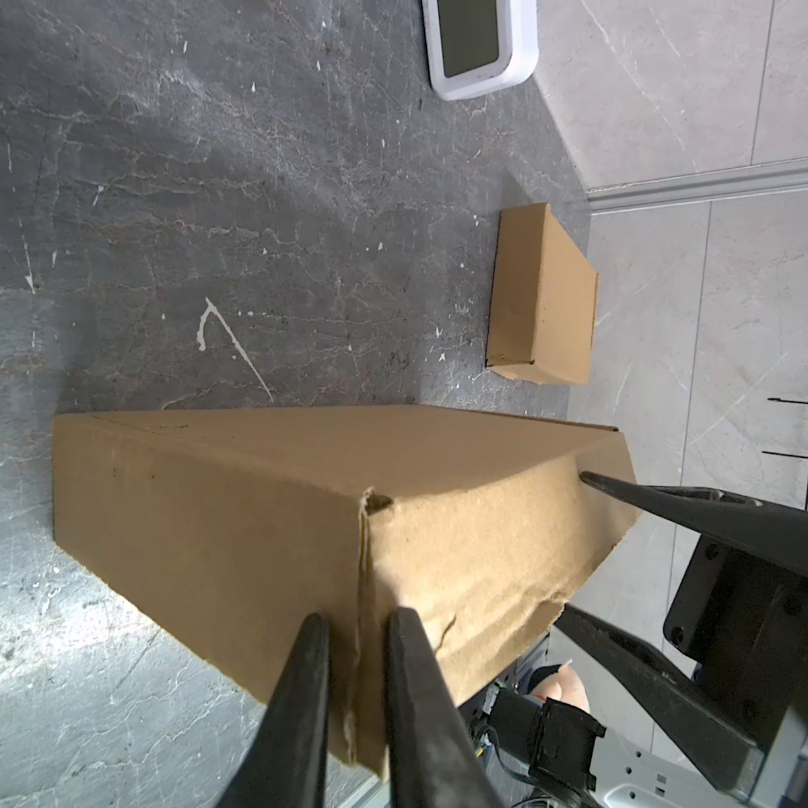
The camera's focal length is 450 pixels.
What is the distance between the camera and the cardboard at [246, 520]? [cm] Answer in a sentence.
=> In camera coordinates, the cardboard at [246, 520] has a depth of 10.5 cm.
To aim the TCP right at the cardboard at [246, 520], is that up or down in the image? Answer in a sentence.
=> As shown by the wrist cam, the gripper reaches the cardboard at [246, 520] in aim by moving up.
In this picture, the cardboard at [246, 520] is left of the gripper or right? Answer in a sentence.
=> Relative to my fingers, the cardboard at [246, 520] is on my left.
